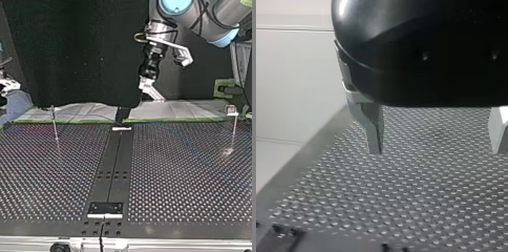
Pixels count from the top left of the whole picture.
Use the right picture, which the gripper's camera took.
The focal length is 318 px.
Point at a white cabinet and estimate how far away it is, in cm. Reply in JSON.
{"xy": [285, 79], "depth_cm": 176.4}
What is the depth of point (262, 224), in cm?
49.7
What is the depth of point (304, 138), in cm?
196.5
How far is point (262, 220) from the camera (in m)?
0.50
